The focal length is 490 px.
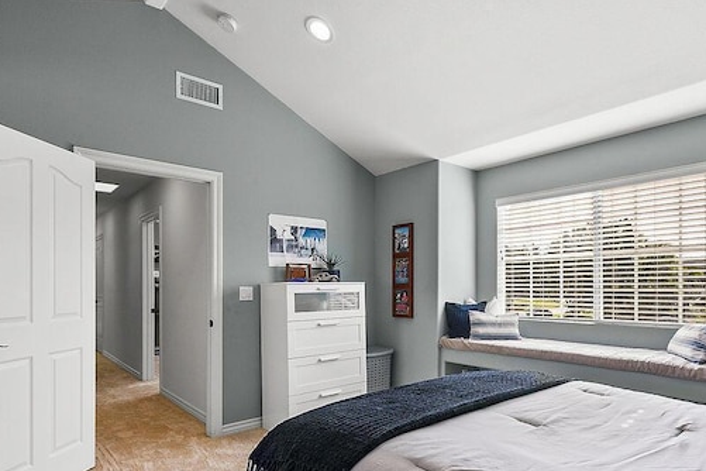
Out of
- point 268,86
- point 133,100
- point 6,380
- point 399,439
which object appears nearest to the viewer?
point 399,439

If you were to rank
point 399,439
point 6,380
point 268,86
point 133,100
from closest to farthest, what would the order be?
1. point 399,439
2. point 6,380
3. point 133,100
4. point 268,86

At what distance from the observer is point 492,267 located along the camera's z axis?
4.60 m

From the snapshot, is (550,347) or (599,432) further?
(550,347)

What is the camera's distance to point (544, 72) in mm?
3028

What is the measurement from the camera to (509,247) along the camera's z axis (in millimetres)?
4536

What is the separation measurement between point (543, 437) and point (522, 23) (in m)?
2.21

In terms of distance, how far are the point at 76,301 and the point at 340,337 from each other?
1.84m

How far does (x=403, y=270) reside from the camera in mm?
4584

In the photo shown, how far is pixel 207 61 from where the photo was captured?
12.7 feet

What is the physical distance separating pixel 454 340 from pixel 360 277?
112cm

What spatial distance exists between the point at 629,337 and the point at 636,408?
201 centimetres

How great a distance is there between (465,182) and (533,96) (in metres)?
1.48

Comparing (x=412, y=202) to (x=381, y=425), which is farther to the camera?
(x=412, y=202)

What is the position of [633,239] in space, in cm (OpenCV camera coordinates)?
(213, 3, 368)

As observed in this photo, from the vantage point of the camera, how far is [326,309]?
3.89m

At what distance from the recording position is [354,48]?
333 cm

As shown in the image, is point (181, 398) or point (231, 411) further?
point (181, 398)

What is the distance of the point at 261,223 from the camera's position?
4049 millimetres

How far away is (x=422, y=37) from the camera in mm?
3073

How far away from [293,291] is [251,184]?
0.96 metres

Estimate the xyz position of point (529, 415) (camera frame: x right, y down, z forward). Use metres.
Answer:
(0.65, 0.66, 1.77)

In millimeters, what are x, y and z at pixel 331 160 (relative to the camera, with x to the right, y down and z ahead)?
(-189, -686, 4570)
